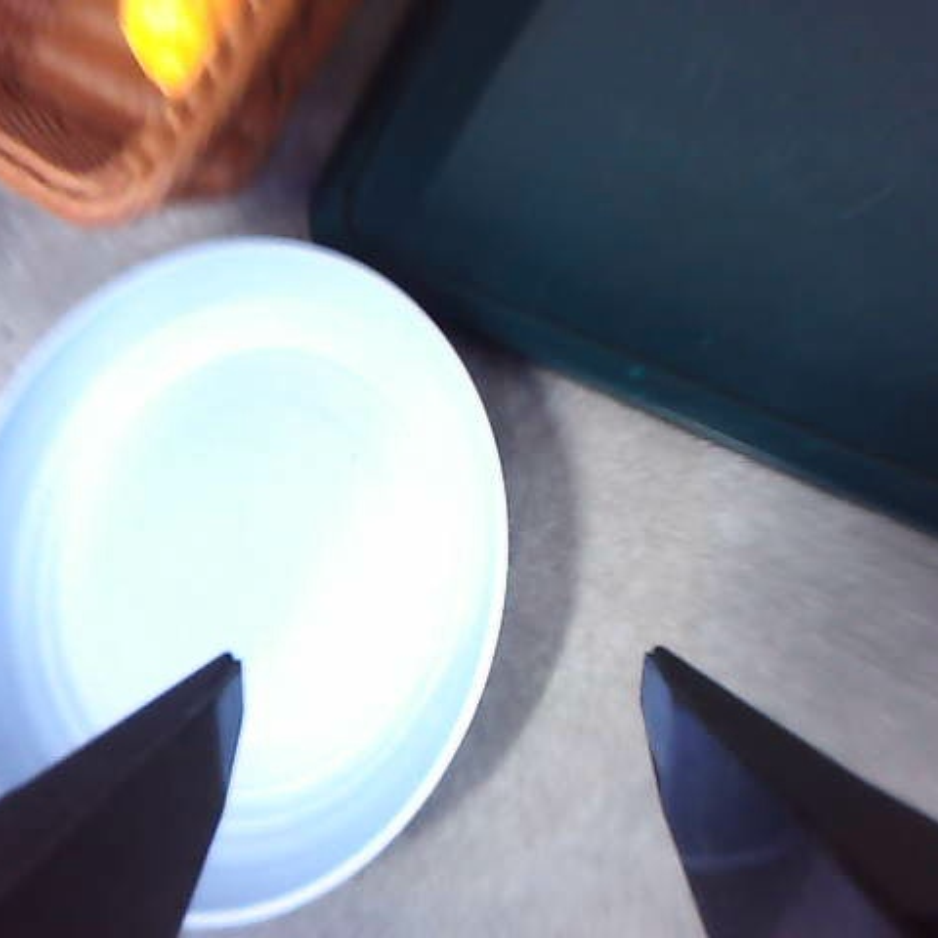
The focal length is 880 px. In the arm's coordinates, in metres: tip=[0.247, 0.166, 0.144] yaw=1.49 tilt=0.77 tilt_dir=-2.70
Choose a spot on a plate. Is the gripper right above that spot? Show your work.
Plate: at (241, 460)
Spot straight below the gripper: (640, 697)
Gap right in the image ≈ -0.128 m
Gap up in the image ≈ 0.076 m
Image right, in the arm's axes = (cos(yaw), sin(yaw)) = (cos(1.49), sin(1.49)) = (0.081, 0.997)
Image up, in the arm's axes = (-sin(yaw), cos(yaw)) = (-0.997, 0.081)
Move = gap right × image right + gap up × image up = -0.128 × (0.081, 0.997) + 0.076 × (-0.997, 0.081) = (-0.086, -0.121) m
Target = tip + move = (0.247, 0.166) + (-0.086, -0.121) = (0.161, 0.045) m
Length of the move = √((-0.086)² + (-0.121)²) = 0.148 m
Lined up (within 0.02 m)? 0.148 ≥ 0.02, so no
